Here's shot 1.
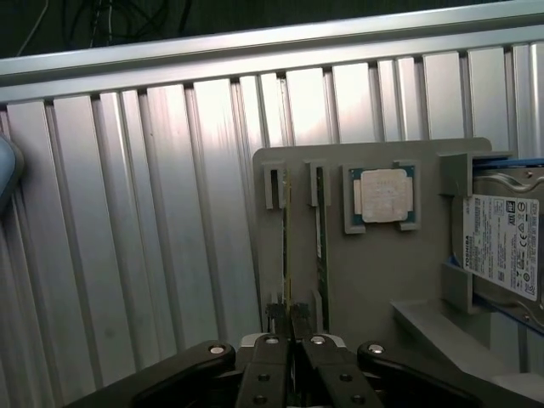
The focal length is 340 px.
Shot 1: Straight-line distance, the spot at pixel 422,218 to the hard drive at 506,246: 7.6 cm.
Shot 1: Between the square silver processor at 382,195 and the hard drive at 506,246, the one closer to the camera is the hard drive.
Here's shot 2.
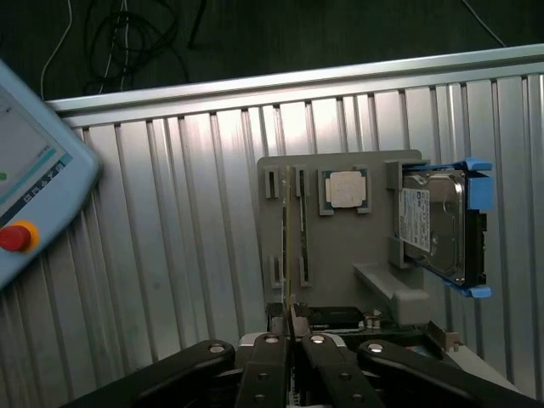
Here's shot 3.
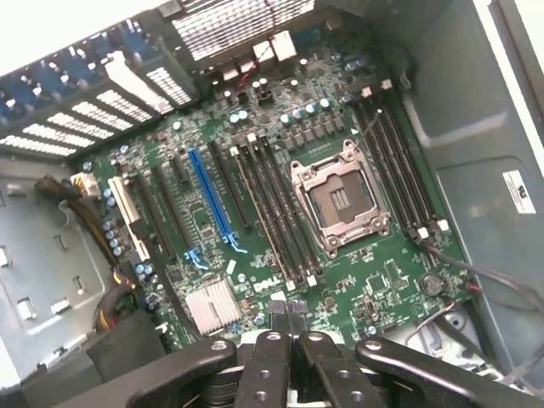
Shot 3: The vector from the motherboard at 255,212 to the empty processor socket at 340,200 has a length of 8.5 cm.
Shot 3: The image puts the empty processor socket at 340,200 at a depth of 33.0 cm.
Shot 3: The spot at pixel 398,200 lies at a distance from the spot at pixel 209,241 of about 19.2 cm.
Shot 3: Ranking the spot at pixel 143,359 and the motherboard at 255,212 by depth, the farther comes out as the motherboard at 255,212.
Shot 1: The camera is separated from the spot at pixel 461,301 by 26.6 cm.
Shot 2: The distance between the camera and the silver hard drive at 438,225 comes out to 31.0 cm.
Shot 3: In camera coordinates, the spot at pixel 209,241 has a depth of 33.7 cm.
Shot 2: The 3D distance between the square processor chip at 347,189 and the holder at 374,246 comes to 8.4 cm.
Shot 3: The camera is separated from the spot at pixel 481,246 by 29.5 cm.
